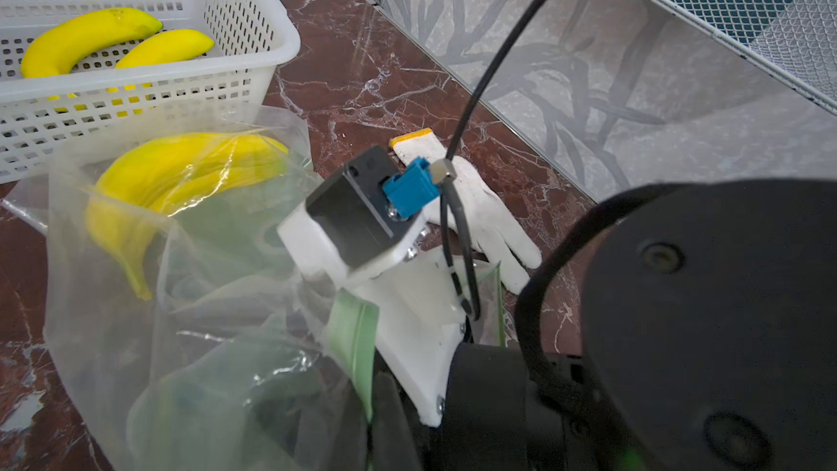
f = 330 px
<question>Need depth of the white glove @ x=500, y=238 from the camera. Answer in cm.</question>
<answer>35.2</answer>
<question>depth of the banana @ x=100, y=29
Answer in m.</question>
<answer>0.336</answer>
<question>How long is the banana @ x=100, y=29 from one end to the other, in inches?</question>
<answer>5.0</answer>
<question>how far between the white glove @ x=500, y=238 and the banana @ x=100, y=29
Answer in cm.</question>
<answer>46.7</answer>
